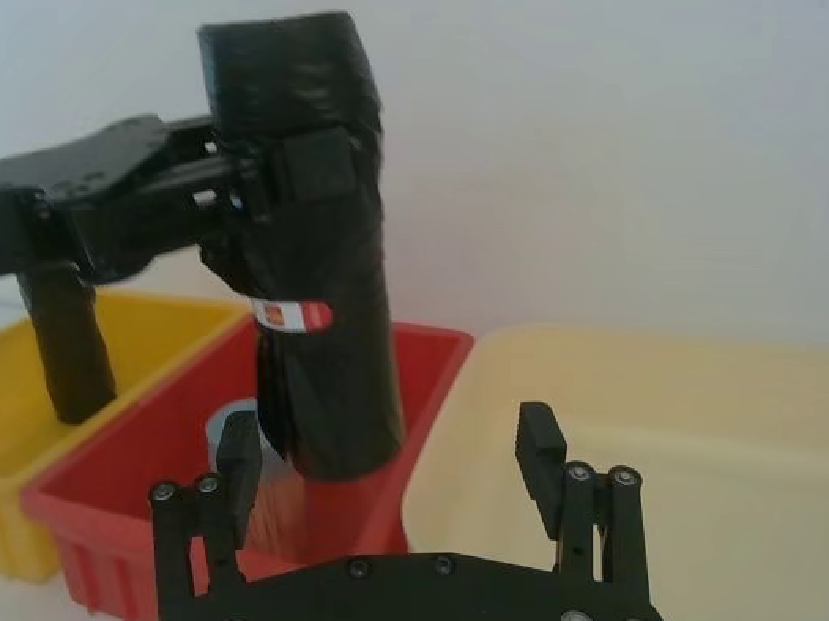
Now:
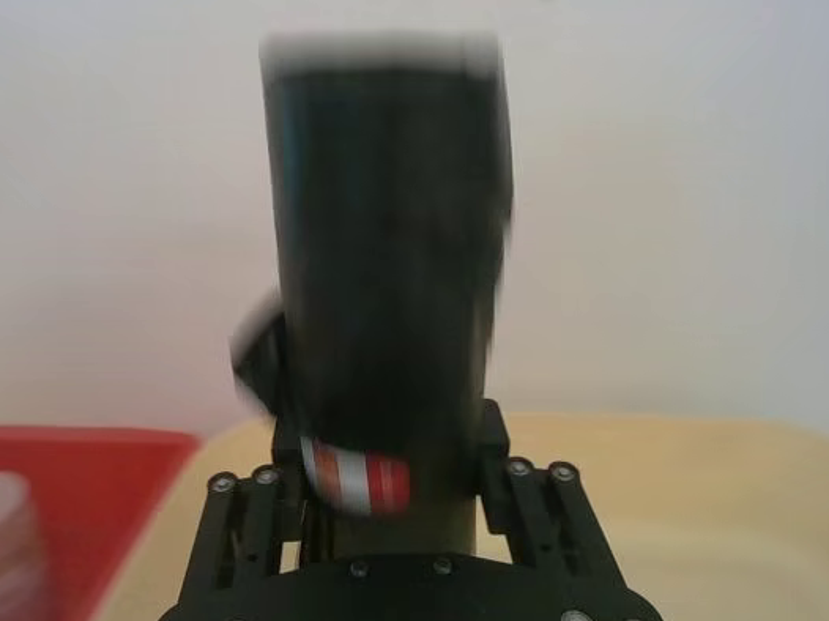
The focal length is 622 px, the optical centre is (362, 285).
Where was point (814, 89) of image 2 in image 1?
out of view
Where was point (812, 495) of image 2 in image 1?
out of view
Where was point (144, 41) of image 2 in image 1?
out of view
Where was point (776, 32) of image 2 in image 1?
out of view
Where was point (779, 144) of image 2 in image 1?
out of view
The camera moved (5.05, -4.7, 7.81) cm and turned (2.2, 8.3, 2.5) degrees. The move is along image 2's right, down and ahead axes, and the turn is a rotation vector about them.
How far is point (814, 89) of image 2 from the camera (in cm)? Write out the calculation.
Same point in image 1: out of view, so can't triangulate
Depth by eye: about 28.9 cm
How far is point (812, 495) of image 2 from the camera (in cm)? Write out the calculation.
Same point in image 1: out of view, so can't triangulate
Depth by eye: about 32.6 cm
